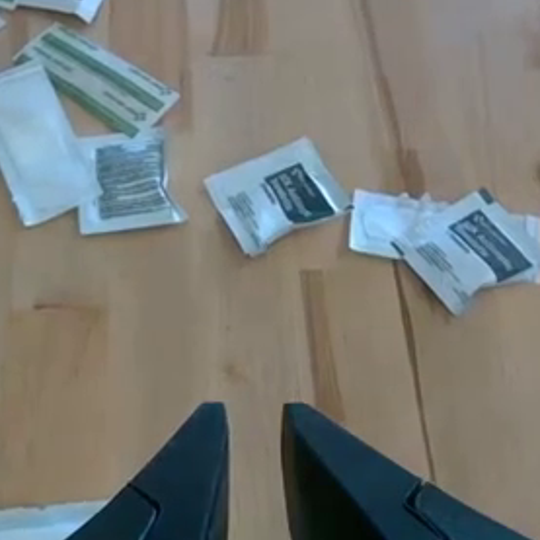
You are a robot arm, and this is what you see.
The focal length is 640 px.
- What is the direct line distance between the green-striped packet at pixel (108, 86) and the fresh packet at pixel (277, 195) in meters? Just the number.
= 0.108
- Give the depth of the fresh packet at pixel (277, 195) relative to the camera. (in meters) Just the number.
= 0.304
- The fresh packet at pixel (277, 195) — how long is it in meters? Just the number.
= 0.058
- Quick one: depth of the green-striped packet at pixel (108, 86) in meters? Just the number.
= 0.328
